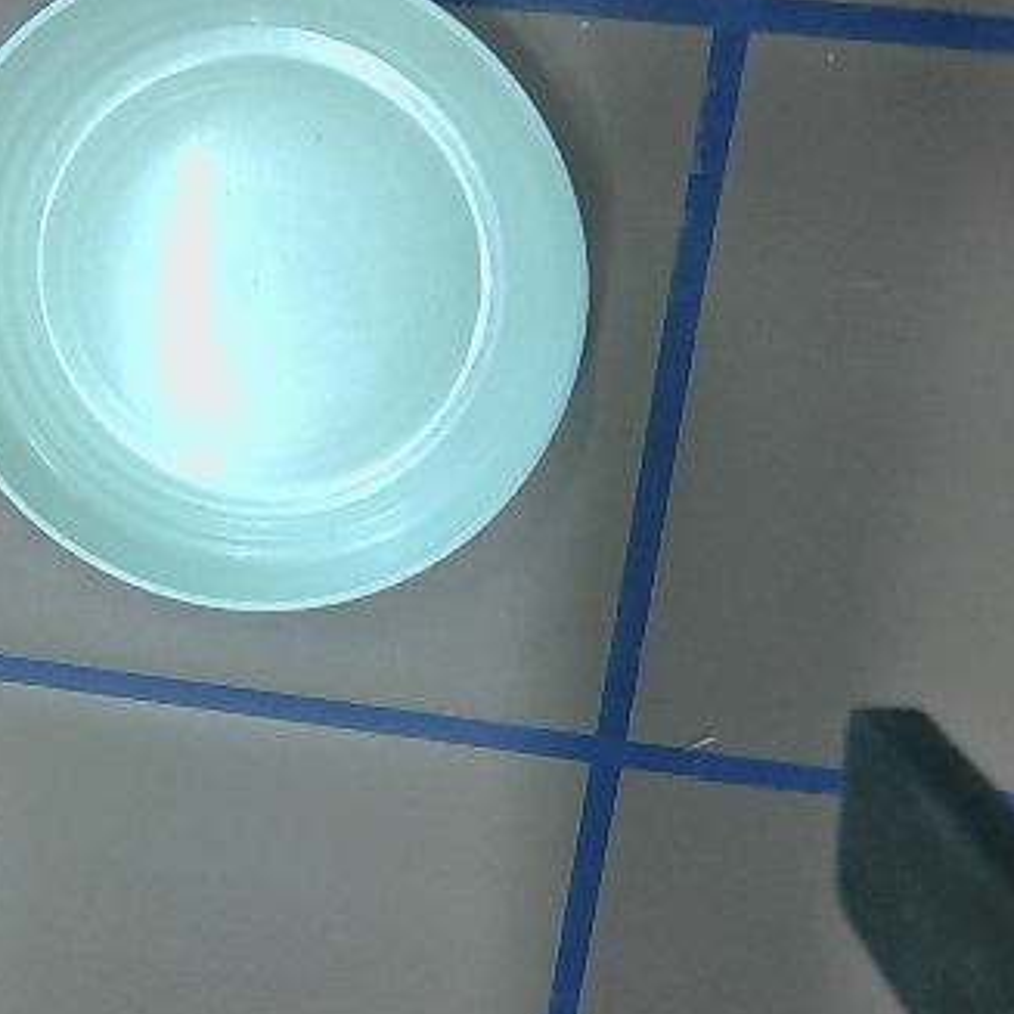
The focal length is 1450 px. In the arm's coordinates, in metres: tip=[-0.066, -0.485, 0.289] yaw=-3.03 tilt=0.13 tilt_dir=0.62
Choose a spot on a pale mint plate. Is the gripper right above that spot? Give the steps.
Pale mint plate: at (252, 246)
Spot straight below the gripper: (465, 270)
Error right in the image ~ -0.064 m
Error up in the image ~ 0.006 m
Image right, in the arm's axes = (cos(yaw), sin(yaw)) = (cos(-3.03), sin(-3.03)) = (-0.994, -0.111)
Image up, in the arm's axes = (-sin(yaw), cos(yaw)) = (0.111, -0.994)
Move = error right * image right + error up * image up = -0.064 * (-0.994, -0.111) + 0.006 * (0.111, -0.994) = (0.064, 0.001) m
Goal = tip + move = (-0.066, -0.485) + (0.064, 0.001) = (-0.002, -0.484) m
Length of the move = sqrt(0.064**2 + 0.001**2) = 0.064 m
Lined up (within 0.02 m)? 0.064 >= 0.02, so no
